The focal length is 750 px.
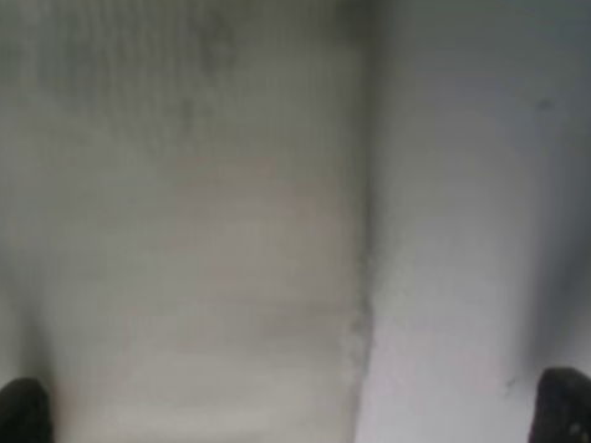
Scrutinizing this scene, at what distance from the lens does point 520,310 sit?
0.124 metres

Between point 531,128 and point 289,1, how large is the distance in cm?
3.9

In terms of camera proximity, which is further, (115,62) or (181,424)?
(181,424)

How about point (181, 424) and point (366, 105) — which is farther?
point (181, 424)

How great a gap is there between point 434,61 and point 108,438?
3.37 inches

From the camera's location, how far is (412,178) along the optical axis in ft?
0.374

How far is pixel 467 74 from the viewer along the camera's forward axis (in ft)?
0.353

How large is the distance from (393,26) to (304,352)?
55 mm

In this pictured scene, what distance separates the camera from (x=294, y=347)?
0.417 feet

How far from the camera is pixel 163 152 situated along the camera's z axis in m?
0.113

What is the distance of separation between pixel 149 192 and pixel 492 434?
72 millimetres

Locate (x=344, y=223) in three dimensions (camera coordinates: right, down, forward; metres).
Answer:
(0.007, 0.000, 0.117)

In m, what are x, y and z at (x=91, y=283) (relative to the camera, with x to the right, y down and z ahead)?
(-0.033, 0.010, 0.122)

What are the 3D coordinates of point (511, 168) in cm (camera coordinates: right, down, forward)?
(3.2, -0.8, 11.4)

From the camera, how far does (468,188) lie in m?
0.115

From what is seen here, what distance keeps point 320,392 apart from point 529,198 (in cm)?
4.7

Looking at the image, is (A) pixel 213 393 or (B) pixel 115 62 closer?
(B) pixel 115 62

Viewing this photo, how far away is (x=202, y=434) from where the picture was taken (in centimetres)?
13.5

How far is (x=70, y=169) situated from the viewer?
11.4cm

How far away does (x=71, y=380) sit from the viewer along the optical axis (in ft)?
0.427

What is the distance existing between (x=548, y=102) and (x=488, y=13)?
16 millimetres
